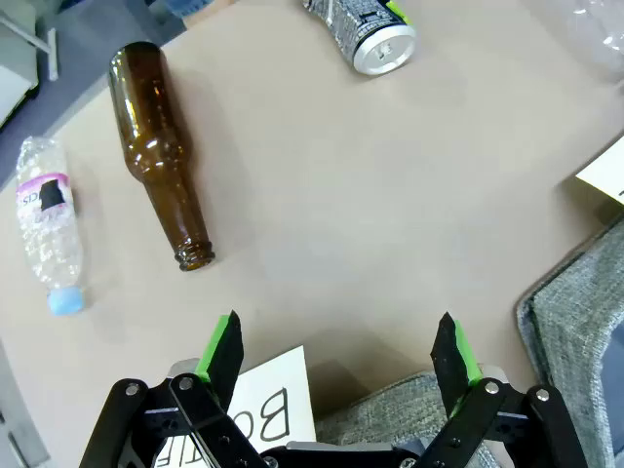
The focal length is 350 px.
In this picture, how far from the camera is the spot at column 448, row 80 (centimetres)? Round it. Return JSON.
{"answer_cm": 24}

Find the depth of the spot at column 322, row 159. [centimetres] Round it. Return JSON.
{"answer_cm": 25}

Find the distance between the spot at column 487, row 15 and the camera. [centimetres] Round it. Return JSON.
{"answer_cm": 24}

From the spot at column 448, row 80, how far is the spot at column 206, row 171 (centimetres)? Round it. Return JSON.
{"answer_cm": 21}

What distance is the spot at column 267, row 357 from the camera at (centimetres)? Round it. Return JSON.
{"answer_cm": 24}

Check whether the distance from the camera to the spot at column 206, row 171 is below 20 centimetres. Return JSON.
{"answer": false}

